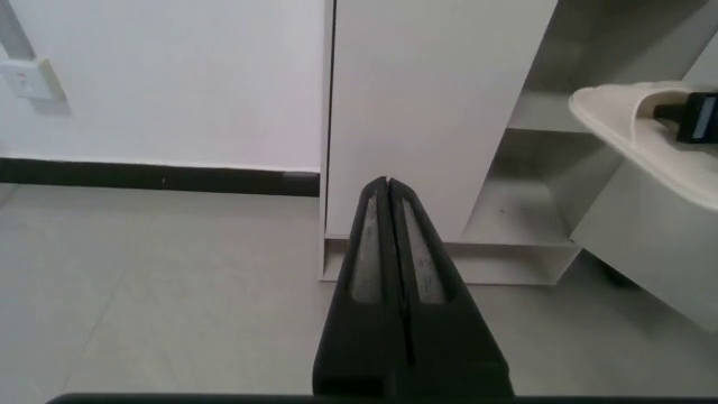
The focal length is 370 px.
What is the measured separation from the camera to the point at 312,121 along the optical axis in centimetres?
86.5

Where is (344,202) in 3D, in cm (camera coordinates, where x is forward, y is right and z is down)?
(65.1, -1.8, -0.9)

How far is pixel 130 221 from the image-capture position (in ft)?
2.878

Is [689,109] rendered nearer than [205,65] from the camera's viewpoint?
Yes

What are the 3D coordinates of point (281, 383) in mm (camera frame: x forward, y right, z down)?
(655, -134, 318)

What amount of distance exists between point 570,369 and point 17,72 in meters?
1.285

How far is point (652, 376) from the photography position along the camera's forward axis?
75.2 cm

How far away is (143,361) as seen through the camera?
2.154 ft

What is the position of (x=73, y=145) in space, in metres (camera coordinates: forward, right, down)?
(0.870, -0.679, -0.151)

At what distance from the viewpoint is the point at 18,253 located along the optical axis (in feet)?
2.595

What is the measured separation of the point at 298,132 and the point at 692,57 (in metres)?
0.727

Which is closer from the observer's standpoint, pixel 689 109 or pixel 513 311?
pixel 689 109

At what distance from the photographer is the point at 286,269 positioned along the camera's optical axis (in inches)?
32.61

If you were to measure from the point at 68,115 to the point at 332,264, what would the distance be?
69.1cm

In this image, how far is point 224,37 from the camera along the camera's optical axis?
735mm

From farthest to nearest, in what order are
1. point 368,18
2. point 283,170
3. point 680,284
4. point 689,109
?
point 283,170, point 680,284, point 368,18, point 689,109

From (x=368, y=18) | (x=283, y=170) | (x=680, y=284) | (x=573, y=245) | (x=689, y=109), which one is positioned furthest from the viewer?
(x=283, y=170)

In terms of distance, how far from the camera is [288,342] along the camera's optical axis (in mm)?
711

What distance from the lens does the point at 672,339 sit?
817 mm

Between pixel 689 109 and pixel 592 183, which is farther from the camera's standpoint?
pixel 592 183

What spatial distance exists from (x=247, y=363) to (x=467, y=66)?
626 millimetres

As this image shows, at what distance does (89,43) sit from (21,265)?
1.609ft

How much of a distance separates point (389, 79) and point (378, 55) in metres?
0.036
